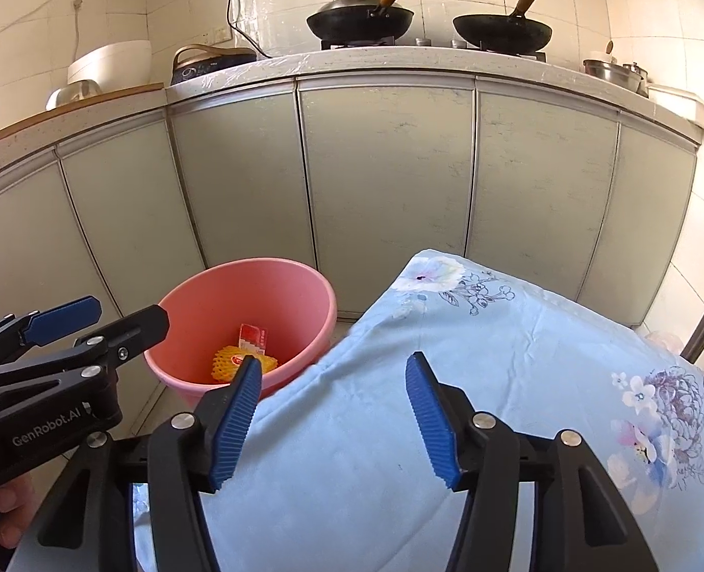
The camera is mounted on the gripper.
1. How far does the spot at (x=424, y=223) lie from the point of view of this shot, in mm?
749
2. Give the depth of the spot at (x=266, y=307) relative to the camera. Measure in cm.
44.5
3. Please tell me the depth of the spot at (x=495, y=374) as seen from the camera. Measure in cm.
25.6
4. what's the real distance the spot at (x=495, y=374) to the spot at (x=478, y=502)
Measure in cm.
23.3
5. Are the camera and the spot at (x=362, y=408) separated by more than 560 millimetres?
no
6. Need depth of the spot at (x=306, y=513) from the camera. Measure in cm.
17.0
